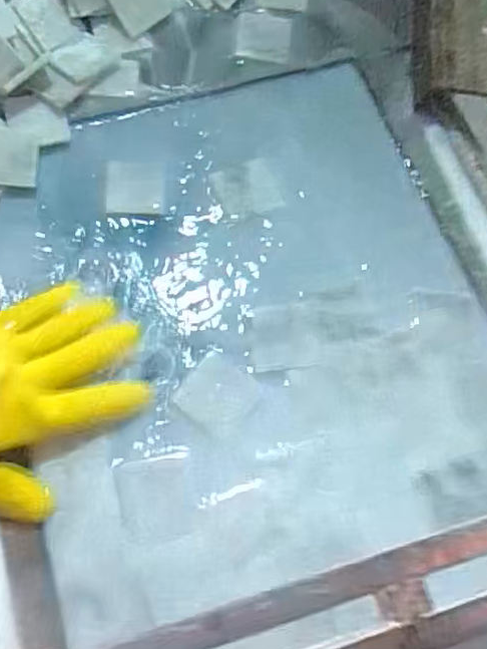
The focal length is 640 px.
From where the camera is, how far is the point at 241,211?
0.547 metres

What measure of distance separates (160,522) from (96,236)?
228mm

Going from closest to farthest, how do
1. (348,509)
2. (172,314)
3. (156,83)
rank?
(348,509), (172,314), (156,83)

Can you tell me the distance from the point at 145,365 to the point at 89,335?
4.8cm

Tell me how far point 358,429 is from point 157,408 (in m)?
0.145

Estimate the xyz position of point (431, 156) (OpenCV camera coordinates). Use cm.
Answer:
(16.2, -14.6, 56.1)

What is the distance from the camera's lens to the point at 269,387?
19.40 inches

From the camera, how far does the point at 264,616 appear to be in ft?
1.090

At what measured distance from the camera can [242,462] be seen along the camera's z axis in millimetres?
470

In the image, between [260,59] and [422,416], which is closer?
[422,416]

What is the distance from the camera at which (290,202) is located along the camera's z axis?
0.548m

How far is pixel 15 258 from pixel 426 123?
37.2 cm

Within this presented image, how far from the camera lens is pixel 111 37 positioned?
556 millimetres

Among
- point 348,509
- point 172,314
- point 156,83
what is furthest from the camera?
point 156,83

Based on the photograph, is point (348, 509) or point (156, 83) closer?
point (348, 509)

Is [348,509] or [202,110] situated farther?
[202,110]

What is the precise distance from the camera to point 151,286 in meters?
0.516

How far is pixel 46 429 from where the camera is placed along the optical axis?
1.433 ft

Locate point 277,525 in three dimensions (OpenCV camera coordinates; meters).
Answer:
(0.021, 0.134, 0.458)

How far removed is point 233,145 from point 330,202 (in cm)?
10.0

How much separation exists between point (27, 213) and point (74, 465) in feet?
0.696

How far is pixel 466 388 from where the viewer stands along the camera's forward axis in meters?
0.498

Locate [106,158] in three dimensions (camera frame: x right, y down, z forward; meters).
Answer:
(-0.122, -0.148, 0.553)
